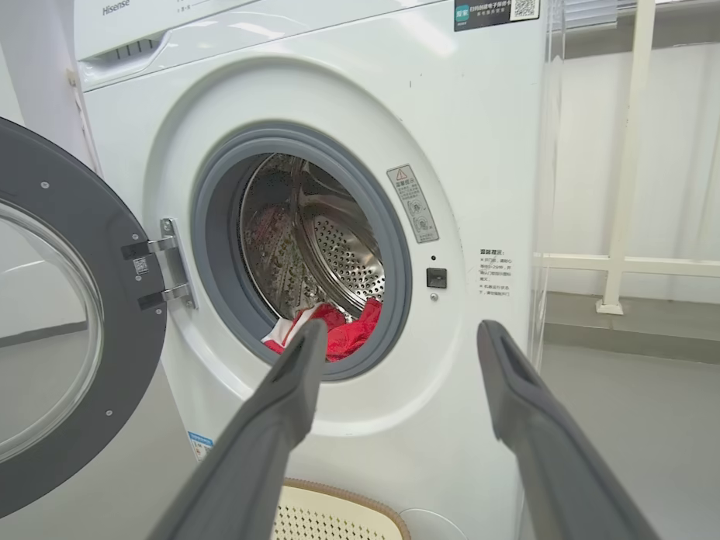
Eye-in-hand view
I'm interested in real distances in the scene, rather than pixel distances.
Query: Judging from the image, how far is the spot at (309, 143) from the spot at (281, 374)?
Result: ~389 mm
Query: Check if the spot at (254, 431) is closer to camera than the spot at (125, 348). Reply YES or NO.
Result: YES
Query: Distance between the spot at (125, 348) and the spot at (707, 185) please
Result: ~1479 mm
